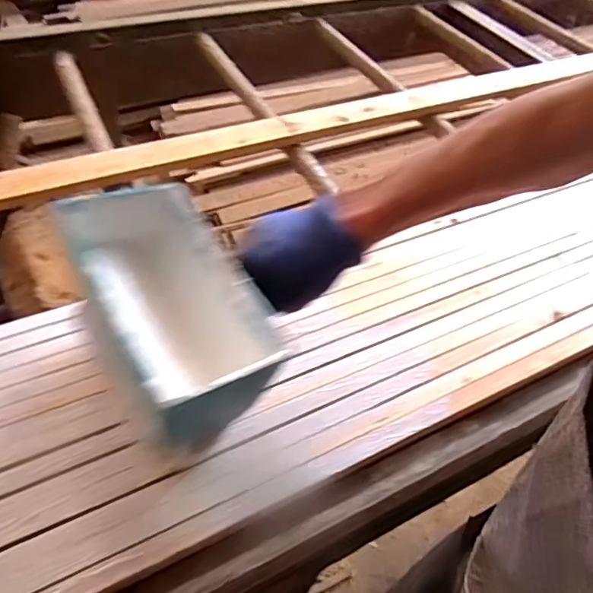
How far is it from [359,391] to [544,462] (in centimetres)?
19.7

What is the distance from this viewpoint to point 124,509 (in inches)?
15.39

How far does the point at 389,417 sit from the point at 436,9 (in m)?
1.29

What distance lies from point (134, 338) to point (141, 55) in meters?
0.96

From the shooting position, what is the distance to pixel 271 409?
17.82 inches

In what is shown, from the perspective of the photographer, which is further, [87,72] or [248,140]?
[87,72]

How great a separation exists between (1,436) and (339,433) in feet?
0.96

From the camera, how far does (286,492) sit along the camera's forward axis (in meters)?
0.41

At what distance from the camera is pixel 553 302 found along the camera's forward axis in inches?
22.67

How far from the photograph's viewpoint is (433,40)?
4.500ft

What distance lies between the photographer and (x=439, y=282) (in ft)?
1.90

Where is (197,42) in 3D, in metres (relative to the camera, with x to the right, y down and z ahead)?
(-0.220, -0.561, 1.085)

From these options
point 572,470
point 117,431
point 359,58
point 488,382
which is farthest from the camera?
point 359,58

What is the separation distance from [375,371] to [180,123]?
2.01 meters

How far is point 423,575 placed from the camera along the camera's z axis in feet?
1.93

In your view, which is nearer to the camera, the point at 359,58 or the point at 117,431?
the point at 117,431

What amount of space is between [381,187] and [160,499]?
30.8 cm

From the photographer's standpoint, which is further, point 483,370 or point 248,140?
point 248,140

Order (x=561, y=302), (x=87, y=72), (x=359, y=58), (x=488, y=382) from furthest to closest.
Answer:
(x=359, y=58), (x=87, y=72), (x=561, y=302), (x=488, y=382)

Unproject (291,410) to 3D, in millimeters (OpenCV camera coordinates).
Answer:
(-5, 106, 456)

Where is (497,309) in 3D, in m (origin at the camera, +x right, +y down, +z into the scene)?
(0.232, 0.015, 0.565)

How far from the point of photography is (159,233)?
1.378ft

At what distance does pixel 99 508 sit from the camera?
39.0 cm
